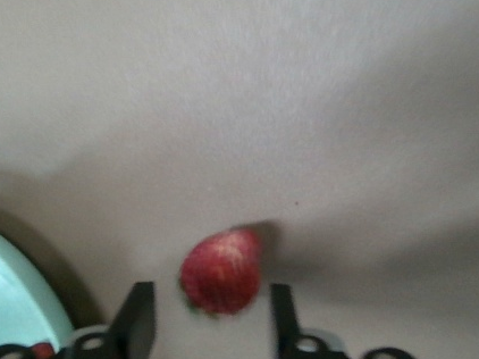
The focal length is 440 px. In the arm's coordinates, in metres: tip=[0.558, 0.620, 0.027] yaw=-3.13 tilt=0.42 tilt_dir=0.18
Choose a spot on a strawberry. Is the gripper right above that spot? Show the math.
Strawberry: pixel (221, 272)
Going straight down, the gripper lands at: (242, 275)
Gap right in the image ≈ 0.015 m (as if seen from straight overhead; perspective puts the point's pixel left of the landing spot)
Gap up in the image ≈ 0.028 m
Image right, in the arm's axes = (cos(yaw), sin(yaw)) = (cos(-3.13), sin(-3.13)) = (-1.000, -0.012)
Image up, in the arm's axes = (-sin(yaw), cos(yaw)) = (0.012, -1.000)
Move = gap right × image right + gap up × image up = 0.015 × (-1.000, -0.012) + 0.028 × (0.012, -1.000) = (-0.015, -0.028) m
Target = tip + move = (0.558, 0.620) + (-0.015, -0.028) = (0.543, 0.592) m
Distance to move = √((-0.015)² + (-0.028)²) = 0.032 m
Lined up (within 0.02 m)? 0.032 ≥ 0.02, so no
